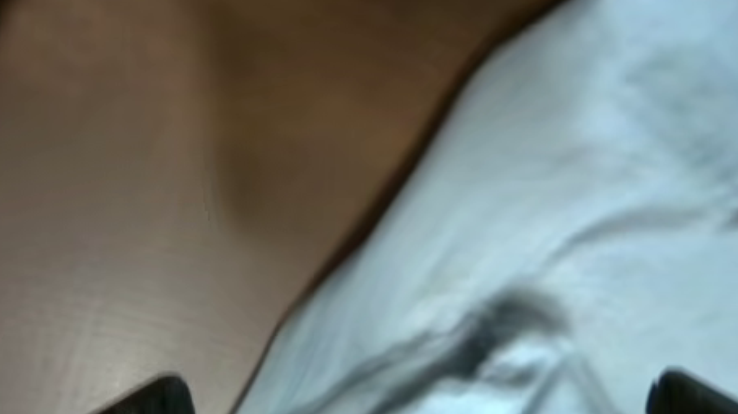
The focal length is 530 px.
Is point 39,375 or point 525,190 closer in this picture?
point 39,375

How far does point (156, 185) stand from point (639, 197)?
0.695 ft

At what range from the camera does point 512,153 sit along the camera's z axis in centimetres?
22.8

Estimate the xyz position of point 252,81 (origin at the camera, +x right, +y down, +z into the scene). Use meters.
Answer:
(-0.043, -0.047, 0.203)

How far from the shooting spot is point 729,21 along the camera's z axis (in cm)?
24.7

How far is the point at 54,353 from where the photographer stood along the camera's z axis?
0.20m

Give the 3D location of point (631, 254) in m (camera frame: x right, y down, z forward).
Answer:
(0.128, 0.023, 0.245)

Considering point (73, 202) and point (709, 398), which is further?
point (73, 202)

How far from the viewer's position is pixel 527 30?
0.23 meters

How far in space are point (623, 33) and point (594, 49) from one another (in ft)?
0.06

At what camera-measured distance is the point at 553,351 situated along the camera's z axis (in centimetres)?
23.9

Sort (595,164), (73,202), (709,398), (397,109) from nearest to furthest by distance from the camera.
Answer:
(709,398) < (73,202) < (397,109) < (595,164)

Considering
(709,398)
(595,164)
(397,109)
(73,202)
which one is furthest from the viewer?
(595,164)

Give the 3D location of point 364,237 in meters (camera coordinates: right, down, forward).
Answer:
(-0.001, 0.013, 0.217)

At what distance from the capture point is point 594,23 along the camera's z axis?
0.23 metres

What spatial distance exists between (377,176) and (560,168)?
85 mm

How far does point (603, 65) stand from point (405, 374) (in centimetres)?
16.6

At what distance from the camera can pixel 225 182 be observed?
0.20 metres

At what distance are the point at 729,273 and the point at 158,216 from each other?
0.899 feet

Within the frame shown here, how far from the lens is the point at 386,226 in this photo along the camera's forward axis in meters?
0.22

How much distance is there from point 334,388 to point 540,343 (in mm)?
96

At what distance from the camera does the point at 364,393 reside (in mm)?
221
